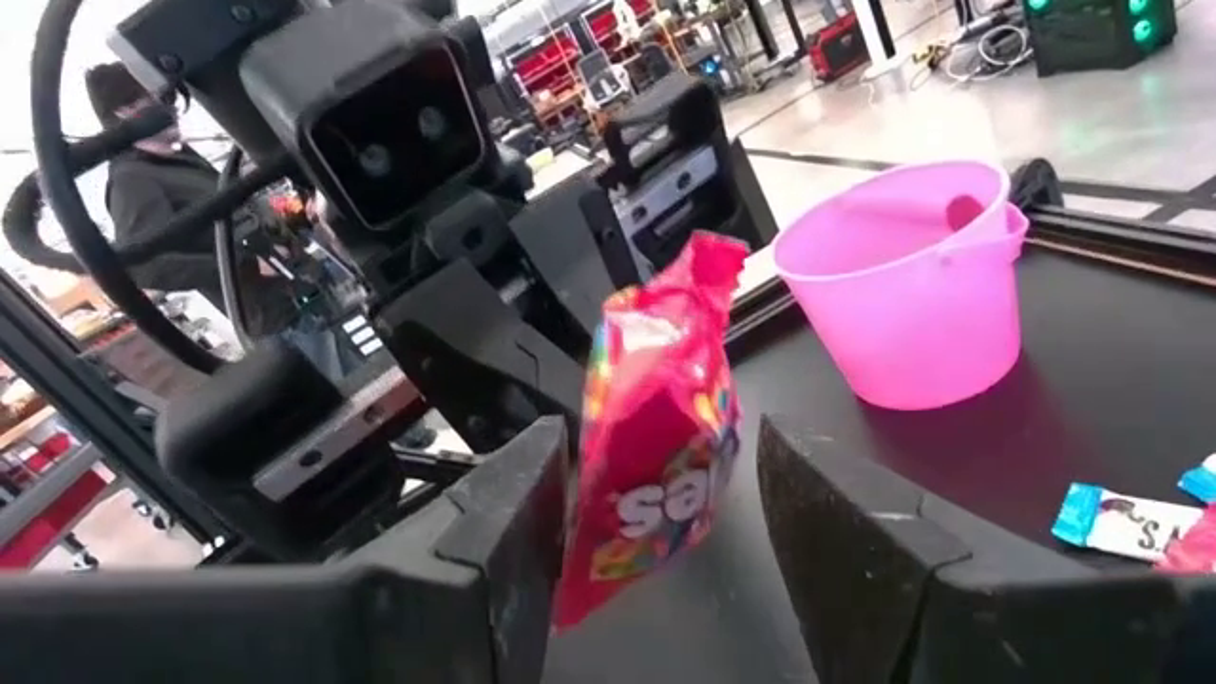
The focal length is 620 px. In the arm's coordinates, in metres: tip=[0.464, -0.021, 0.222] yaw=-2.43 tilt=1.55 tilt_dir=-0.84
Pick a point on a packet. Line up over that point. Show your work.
Packet: pixel (654, 437)
Spot straight below the gripper: below the picture
Offset right in the picture ≈ 0.001 m
Offset up in the picture ≈ -0.008 m, ignoring height (the point only appears above the landing spot because of the viewpoint)
Picture right, in the arm's axes = (cos(yaw), sin(yaw)) = (cos(-2.43), sin(-2.43)) = (-0.757, -0.653)
Picture up, in the arm's axes = (-sin(yaw), cos(yaw)) = (0.653, -0.757)
Move = offset right * picture right + offset up * picture up = 0.001 * (-0.757, -0.653) + (-0.008) * (0.653, -0.757) = (-0.006, 0.005) m
Goal = tip + move = (0.464, -0.021) + (-0.006, 0.005) = (0.458, -0.016) m
Distance to move = sqrt((-0.006)^2 + 0.005^2) = 0.008 m
Lined up already (within 0.02 m)? 0.008 < 0.02, so yes
